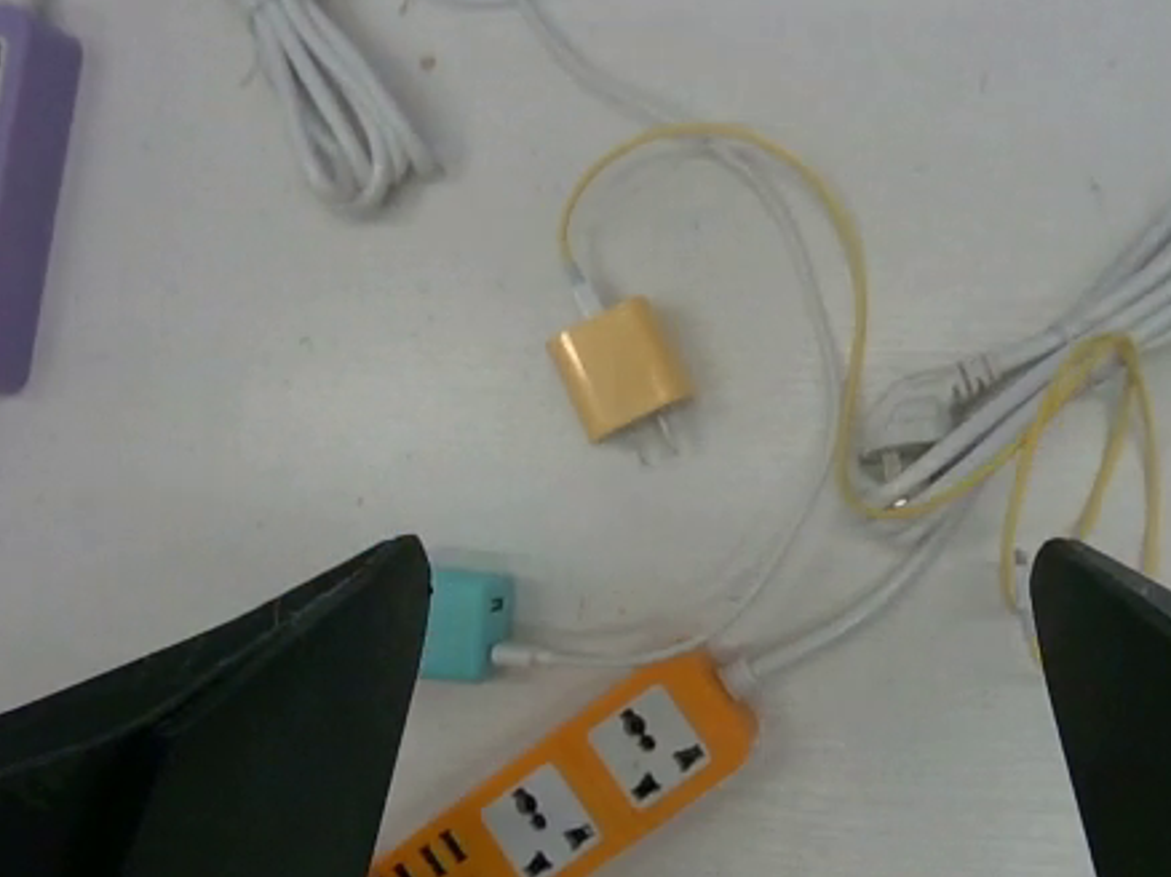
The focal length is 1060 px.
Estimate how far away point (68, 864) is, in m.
0.07
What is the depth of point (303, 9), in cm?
41.3
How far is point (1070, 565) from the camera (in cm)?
13.5
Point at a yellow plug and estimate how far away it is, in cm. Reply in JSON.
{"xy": [621, 370], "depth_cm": 38.5}
